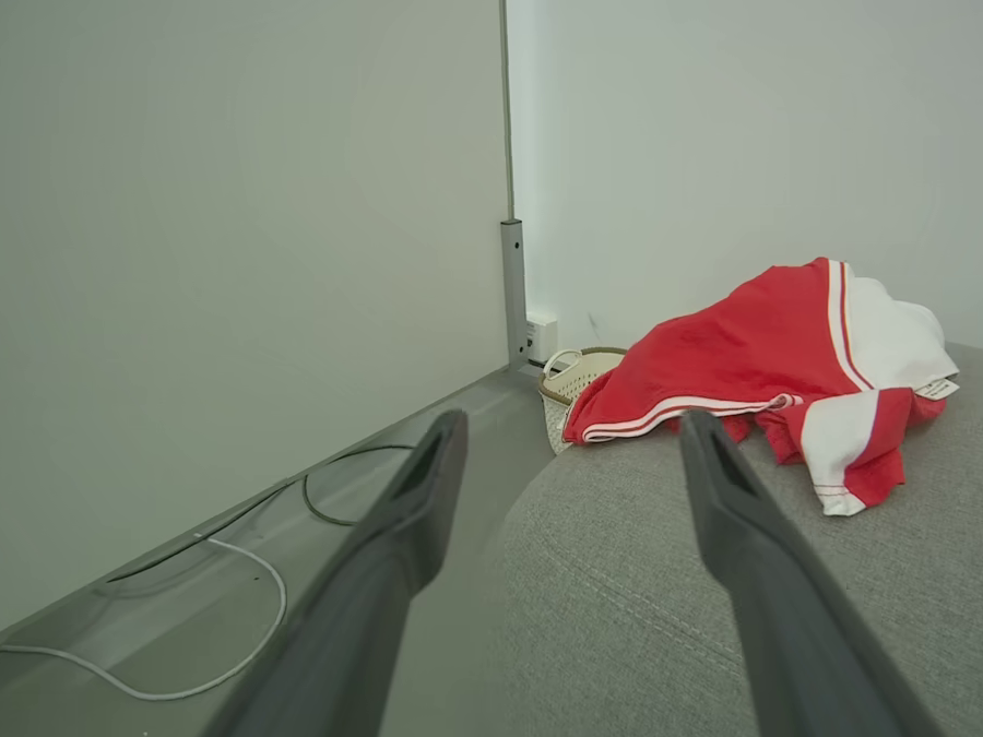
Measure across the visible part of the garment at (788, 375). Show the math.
True size ≈ 19.3 cm
Opposite edges: (646, 335), (934, 416)
Size in the image = √((934 − 646)² + (416 − 335)²) = 299 px
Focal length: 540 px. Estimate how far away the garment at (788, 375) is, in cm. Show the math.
Depth = focal length × true size / size in the image = 540 × 19.3 / 299 = 34.9 cm
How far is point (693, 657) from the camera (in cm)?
26.2
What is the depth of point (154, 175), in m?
0.538
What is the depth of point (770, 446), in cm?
33.6
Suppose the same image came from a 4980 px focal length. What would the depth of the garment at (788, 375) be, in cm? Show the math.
Depth = focal length × true size / size in the image = 4980 × 19.3 / 299 = 321.5 cm
